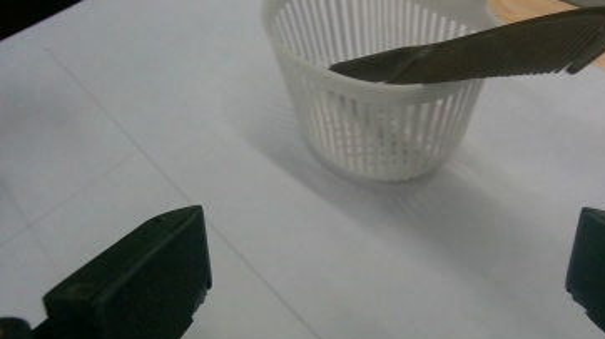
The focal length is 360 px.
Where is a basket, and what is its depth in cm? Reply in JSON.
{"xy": [381, 129], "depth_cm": 20.0}
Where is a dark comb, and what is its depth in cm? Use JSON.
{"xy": [550, 44], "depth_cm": 13.1}
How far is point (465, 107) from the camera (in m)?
0.21
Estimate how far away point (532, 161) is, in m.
0.25
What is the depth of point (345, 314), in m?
0.21
